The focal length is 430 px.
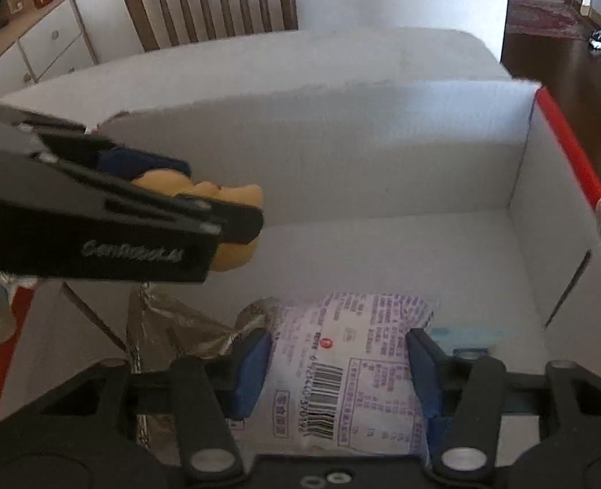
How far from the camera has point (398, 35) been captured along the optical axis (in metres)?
0.476

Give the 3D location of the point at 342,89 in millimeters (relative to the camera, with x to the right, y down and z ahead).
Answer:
(22, -86, 226)

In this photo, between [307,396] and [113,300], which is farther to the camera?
[113,300]

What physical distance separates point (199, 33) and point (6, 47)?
53.8 cm

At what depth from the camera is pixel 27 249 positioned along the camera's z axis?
92 millimetres

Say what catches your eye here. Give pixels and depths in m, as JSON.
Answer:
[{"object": "barcode", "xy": [323, 402], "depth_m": 0.126}, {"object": "yellow toy", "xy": [235, 256], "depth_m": 0.204}, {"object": "crumpled silver wrapper", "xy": [183, 328], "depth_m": 0.218}, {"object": "box", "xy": [522, 155], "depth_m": 0.247}]

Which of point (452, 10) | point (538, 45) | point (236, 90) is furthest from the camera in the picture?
point (538, 45)

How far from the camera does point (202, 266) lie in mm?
139

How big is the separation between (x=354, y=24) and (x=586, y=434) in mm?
1226

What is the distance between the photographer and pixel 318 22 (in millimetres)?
1089

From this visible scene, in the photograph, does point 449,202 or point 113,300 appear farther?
point 449,202

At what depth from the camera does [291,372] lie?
0.431ft

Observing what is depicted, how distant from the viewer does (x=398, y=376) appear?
0.127 meters

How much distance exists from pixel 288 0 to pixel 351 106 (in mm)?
929

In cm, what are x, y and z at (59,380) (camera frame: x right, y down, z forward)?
(-12.4, 6.8, 18.6)

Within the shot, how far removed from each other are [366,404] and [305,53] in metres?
0.442

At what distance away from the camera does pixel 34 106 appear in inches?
21.01

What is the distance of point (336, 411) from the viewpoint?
124mm
